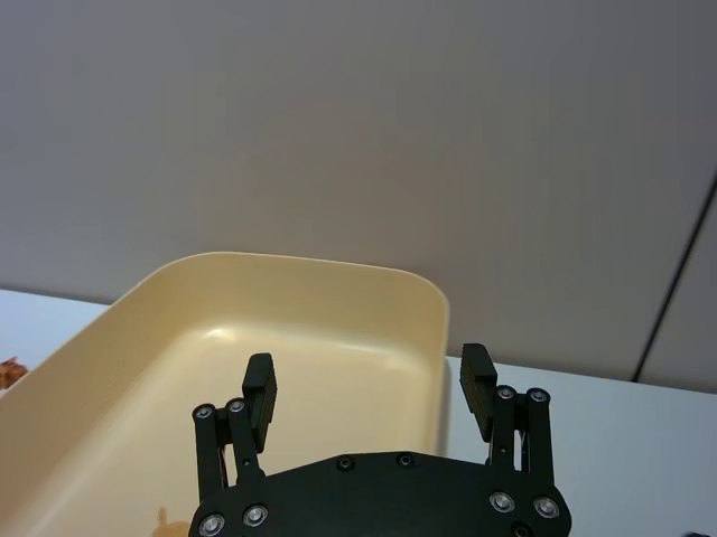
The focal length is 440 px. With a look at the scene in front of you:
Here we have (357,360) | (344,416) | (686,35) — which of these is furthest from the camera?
(357,360)

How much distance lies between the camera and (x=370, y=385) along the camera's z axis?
35.1 centimetres

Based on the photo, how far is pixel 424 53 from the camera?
26.1cm

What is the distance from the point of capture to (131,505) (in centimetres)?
28.2

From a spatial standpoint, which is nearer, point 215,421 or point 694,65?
point 215,421

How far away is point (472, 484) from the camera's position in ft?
0.353

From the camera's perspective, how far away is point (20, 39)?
1.058 feet

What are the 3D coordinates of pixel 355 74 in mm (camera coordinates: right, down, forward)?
(-1, -123, 278)

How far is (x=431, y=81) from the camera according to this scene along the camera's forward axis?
26.9 cm

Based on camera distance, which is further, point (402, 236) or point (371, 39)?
point (402, 236)

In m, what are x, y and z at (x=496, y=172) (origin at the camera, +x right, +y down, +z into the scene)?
(0.092, -0.064, 0.293)

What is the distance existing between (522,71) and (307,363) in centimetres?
26.8

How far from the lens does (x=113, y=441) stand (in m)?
0.317

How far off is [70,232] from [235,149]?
8.84 inches

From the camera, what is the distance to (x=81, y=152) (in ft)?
1.217

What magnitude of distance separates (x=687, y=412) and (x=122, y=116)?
48.3 centimetres

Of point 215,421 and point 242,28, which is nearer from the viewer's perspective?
point 215,421

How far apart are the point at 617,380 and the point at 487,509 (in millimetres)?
308

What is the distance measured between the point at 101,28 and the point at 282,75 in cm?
13.4

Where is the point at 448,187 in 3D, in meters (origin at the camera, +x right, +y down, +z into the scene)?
(0.063, -0.057, 0.308)

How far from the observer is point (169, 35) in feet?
0.960

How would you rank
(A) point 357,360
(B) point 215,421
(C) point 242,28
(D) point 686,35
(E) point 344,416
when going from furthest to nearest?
1. (A) point 357,360
2. (E) point 344,416
3. (C) point 242,28
4. (D) point 686,35
5. (B) point 215,421

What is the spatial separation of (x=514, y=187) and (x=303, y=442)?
232mm
